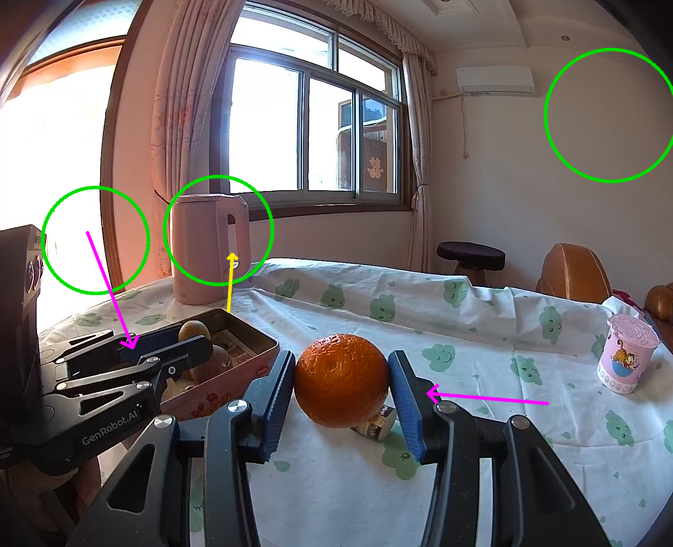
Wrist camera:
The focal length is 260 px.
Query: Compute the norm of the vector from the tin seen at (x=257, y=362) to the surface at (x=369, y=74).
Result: approx. 2.54 m
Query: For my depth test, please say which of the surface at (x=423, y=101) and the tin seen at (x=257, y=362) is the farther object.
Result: the surface at (x=423, y=101)
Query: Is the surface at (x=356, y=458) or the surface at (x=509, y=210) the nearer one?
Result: the surface at (x=356, y=458)
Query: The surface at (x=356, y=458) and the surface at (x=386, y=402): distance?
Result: approx. 0.07 m
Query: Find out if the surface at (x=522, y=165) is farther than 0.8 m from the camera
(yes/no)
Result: yes
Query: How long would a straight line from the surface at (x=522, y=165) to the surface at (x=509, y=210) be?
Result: approx. 0.45 m
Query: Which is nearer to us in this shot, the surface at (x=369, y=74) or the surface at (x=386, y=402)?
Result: the surface at (x=386, y=402)
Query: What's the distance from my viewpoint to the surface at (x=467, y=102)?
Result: approx. 1.80 m
